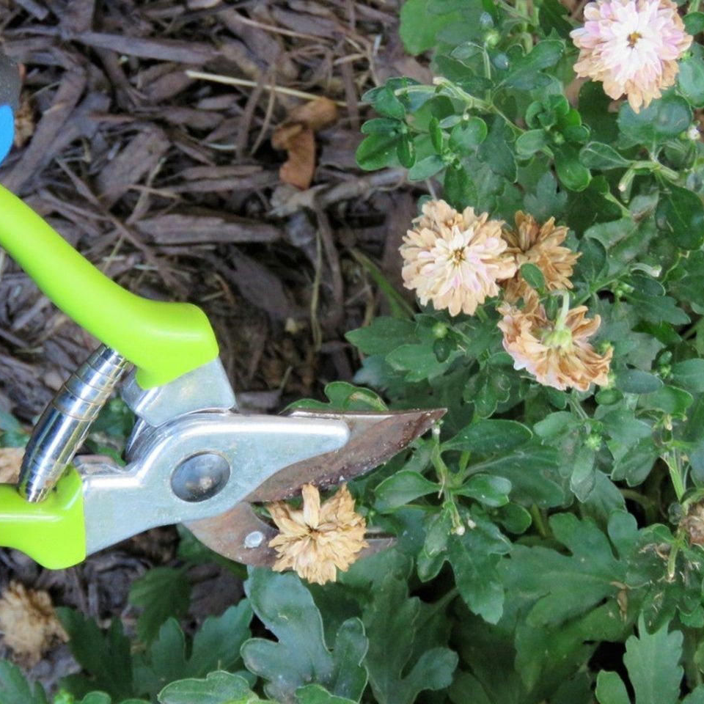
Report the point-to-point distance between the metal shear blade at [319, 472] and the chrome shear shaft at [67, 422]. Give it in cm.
Roughly 7.6 cm.
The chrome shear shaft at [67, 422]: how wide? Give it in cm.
My estimate is 1.3 cm.
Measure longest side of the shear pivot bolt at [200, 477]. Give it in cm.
Best guess, 1.8 cm.
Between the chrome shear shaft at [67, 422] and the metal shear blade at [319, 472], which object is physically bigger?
It's the metal shear blade.
